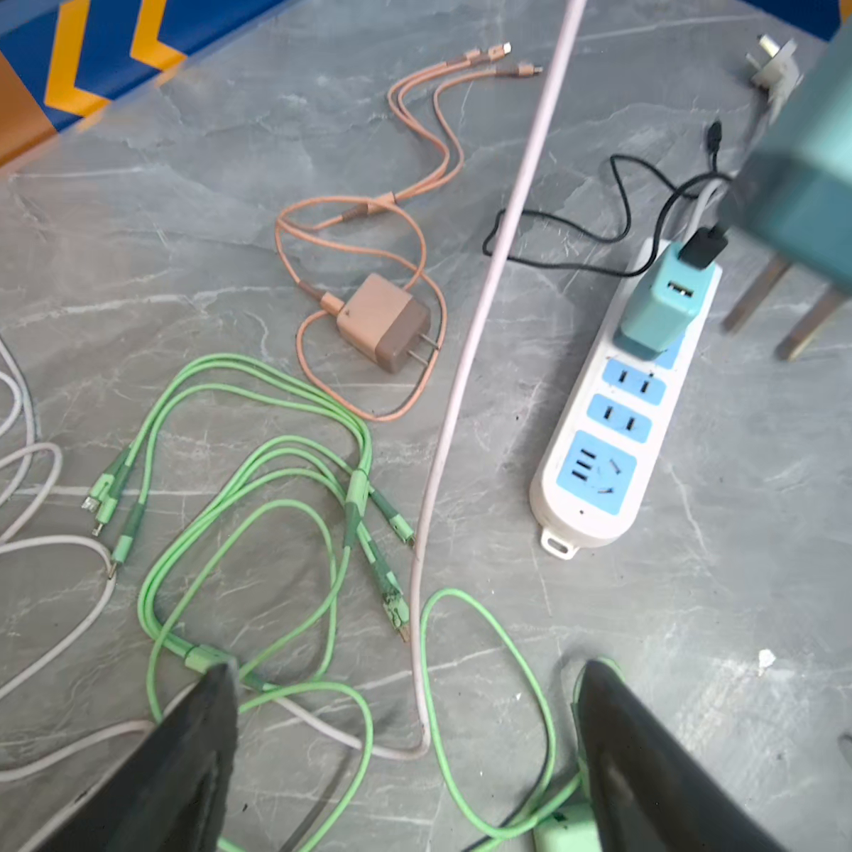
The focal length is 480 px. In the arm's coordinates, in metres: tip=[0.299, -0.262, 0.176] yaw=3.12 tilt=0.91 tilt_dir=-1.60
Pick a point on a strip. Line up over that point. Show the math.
Strip: at (593, 473)
Spot straight below the gripper: (413, 669)
Error right in the picture ≈ 0.095 m
Error up in the picture ≈ 0.086 m
Picture right, in the arm's axes = (cos(yaw), sin(yaw)) = (cos(3.12), sin(3.12)) = (-1.000, 0.022)
Picture up, in the arm's axes = (-sin(yaw), cos(yaw)) = (-0.022, -1.000)
Move = error right * picture right + error up * picture up = 0.095 * (-1.000, 0.022) + 0.086 * (-0.022, -1.000) = (-0.097, -0.084) m
New position = tip + move = (0.299, -0.262) + (-0.097, -0.084) = (0.202, -0.346) m
Distance to move = sqrt((-0.097)^2 + (-0.084)^2) = 0.128 m
Lined up already (within 0.02 m)? 0.128 >= 0.02, so no
